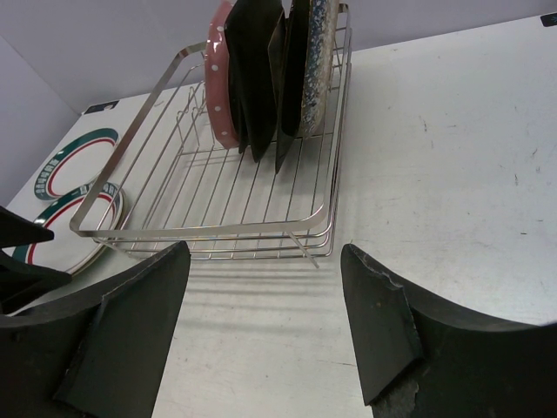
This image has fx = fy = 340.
In image terms, the vertical direction the rack at pixel <197, 192> must move to reach the pink plate at pixel <215, 51> is up.
As viewed by the camera, the pink plate at pixel <215, 51> sits, relative to the gripper fingers, on the left.
The sideways direction that takes the gripper toward the rack at pixel <197, 192> is left.
